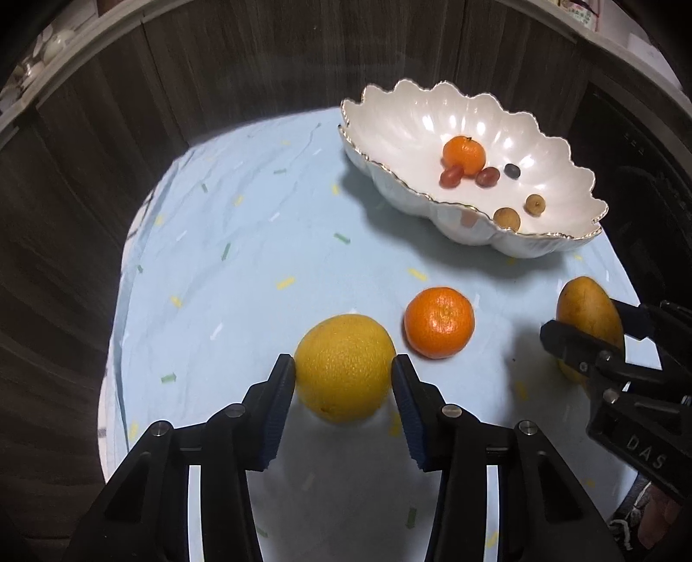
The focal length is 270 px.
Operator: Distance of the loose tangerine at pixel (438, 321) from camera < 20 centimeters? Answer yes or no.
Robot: Yes.
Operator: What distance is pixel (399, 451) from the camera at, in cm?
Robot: 14
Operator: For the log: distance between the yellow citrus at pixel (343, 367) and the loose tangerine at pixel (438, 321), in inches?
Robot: 3
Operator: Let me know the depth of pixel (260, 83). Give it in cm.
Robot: 36
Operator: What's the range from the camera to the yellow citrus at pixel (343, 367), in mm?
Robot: 109
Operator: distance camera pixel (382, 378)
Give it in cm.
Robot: 11
